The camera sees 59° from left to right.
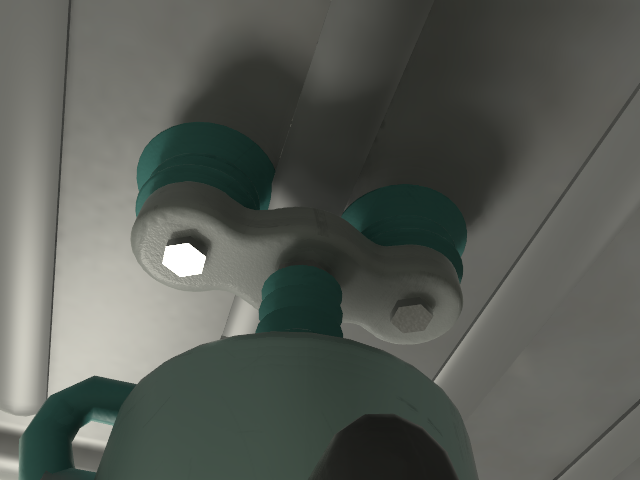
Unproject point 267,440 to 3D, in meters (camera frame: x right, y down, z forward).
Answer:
(-0.005, 0.020, 0.056)

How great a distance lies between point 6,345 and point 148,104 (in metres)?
0.090

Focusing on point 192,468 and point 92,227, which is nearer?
point 192,468

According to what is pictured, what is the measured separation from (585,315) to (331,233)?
0.282 ft

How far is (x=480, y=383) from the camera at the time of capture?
0.167m

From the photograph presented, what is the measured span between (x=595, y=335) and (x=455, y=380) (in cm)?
4.1

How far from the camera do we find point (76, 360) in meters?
0.167

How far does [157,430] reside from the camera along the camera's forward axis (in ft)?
0.202

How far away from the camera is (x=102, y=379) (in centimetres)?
8.0

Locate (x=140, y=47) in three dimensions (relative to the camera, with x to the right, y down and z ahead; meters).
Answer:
(-0.036, -0.038, 0.111)

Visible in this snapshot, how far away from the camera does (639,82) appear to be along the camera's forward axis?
0.114 m

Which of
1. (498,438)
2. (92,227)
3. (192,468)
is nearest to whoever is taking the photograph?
(192,468)

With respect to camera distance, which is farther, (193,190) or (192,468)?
(193,190)

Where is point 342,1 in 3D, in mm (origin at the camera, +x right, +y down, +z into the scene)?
(4, -44, 103)

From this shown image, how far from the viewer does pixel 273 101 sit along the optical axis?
0.117 metres

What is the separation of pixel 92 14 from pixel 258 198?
1.89 inches

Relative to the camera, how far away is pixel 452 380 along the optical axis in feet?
0.546

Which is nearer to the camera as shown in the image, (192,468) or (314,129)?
(192,468)

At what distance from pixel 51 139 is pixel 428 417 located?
0.099 meters

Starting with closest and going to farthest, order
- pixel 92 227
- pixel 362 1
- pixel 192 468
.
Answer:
pixel 192 468
pixel 362 1
pixel 92 227

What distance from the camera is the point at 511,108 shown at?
0.117 m

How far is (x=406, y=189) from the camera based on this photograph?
0.129 m

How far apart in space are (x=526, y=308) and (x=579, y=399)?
0.049 m
